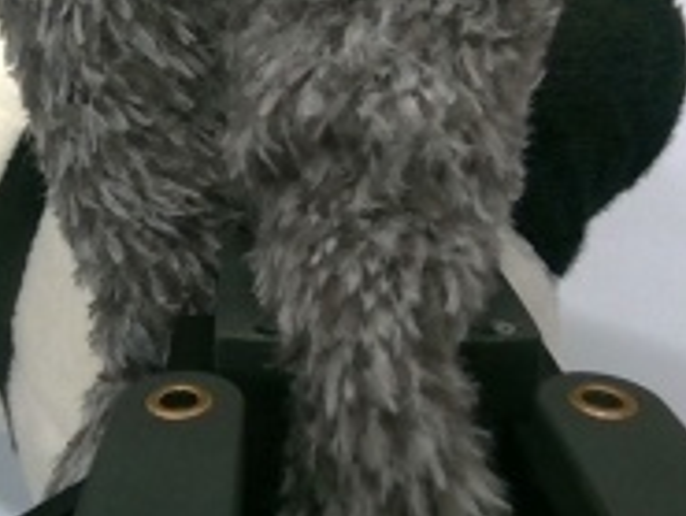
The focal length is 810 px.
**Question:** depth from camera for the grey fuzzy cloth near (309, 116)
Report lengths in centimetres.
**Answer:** The grey fuzzy cloth near (309, 116) sits about 8.1 cm away.

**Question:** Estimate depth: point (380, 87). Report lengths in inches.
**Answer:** That's 3.2 in.

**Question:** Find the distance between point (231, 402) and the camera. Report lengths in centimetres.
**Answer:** The depth is 7.2 cm.

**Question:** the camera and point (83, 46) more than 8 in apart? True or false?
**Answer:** False

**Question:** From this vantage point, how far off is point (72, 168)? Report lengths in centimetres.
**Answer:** Roughly 9.6 cm.

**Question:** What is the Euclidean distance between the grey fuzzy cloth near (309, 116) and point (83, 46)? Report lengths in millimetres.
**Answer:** Straight line: 32 mm.

